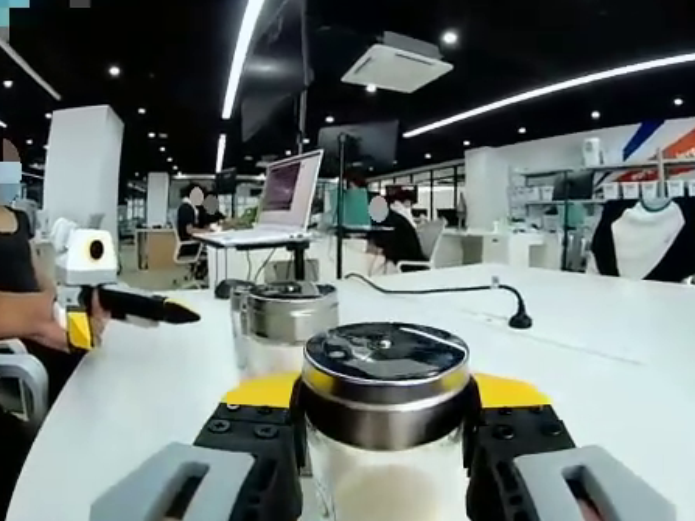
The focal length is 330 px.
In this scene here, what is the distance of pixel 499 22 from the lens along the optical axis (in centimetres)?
234.0

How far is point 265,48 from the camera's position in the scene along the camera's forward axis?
0.898 metres

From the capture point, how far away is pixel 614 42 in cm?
200.5

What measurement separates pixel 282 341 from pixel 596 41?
13.157 feet

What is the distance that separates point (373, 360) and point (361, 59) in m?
3.396

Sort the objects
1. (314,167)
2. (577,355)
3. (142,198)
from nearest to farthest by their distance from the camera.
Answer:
1. (577,355)
2. (314,167)
3. (142,198)

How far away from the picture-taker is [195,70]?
3412 millimetres

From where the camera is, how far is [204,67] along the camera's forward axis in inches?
132.76

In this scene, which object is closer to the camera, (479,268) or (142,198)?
(479,268)

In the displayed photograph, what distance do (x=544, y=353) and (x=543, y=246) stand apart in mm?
3684

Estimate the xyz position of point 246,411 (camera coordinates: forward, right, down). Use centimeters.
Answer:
(8.2, -2.9, 4.2)

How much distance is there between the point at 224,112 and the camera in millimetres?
4466

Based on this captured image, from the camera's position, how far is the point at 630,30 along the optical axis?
169.4cm

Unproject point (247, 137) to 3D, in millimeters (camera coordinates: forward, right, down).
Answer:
(1134, -384, -450)

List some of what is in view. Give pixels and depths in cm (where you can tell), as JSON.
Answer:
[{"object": "black cable", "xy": [520, 319]}, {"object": "white table", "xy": [669, 370]}, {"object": "seasoning bottle", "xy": [386, 456], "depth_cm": 8.3}]

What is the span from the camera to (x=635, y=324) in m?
0.364

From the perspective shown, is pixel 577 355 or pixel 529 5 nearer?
pixel 577 355

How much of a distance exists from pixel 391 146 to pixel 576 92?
12.039 feet
